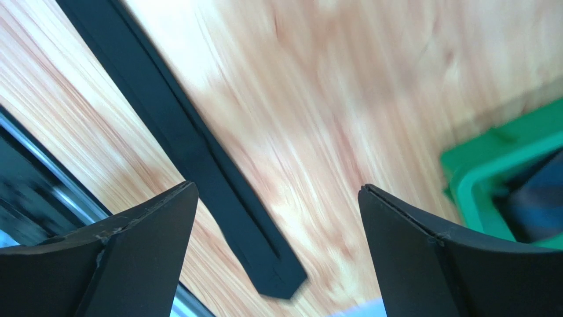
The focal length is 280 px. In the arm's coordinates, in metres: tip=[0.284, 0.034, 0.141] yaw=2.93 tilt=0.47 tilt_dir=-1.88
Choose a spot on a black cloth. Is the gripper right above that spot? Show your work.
Black cloth: pixel (122, 47)
Where the gripper would land: (271, 121)
Error right in the picture: about -0.125 m
Error up in the picture: about 0.066 m
Picture right, in the arm's axes = (cos(yaw), sin(yaw)) = (cos(2.93), sin(2.93)) = (-0.978, 0.210)
Picture up, in the arm's axes = (-sin(yaw), cos(yaw)) = (-0.210, -0.978)
Move = error right * picture right + error up * picture up = -0.125 * (-0.978, 0.210) + 0.066 * (-0.210, -0.978) = (0.108, -0.091) m
Target = tip + move = (0.284, 0.034) + (0.108, -0.091) = (0.392, -0.057) m
Distance to move = sqrt(0.108^2 + (-0.091)^2) = 0.141 m
Lined up (within 0.02 m)? 0.141 >= 0.02, so no
